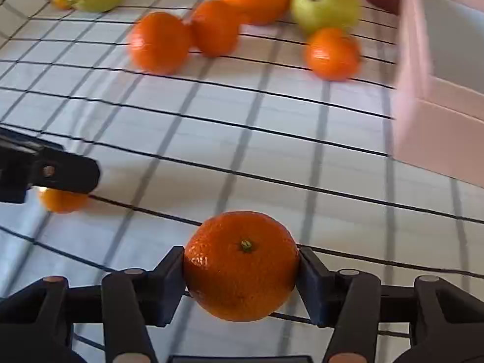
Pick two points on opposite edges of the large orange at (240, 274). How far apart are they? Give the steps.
Real size ≈ 3.8 cm
Endpoints: (240, 211), (240, 321)
Apparent size = 321 - 211 = 110 px
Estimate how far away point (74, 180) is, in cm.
15.1
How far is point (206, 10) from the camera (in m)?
0.27
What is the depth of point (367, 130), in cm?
24.2
